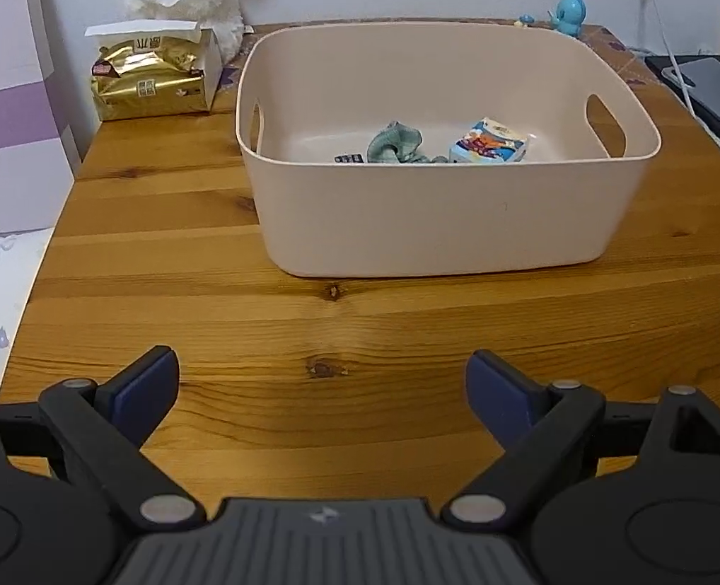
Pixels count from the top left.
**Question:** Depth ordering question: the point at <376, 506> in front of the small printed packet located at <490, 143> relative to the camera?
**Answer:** Yes

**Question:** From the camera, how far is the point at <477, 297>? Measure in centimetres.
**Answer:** 39.1 cm

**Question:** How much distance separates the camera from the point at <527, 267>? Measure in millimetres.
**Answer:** 392 mm

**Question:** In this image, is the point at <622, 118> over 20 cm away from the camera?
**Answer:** Yes

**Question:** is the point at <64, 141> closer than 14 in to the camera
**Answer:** No

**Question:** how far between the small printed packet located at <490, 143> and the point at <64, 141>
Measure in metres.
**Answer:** 0.616 m

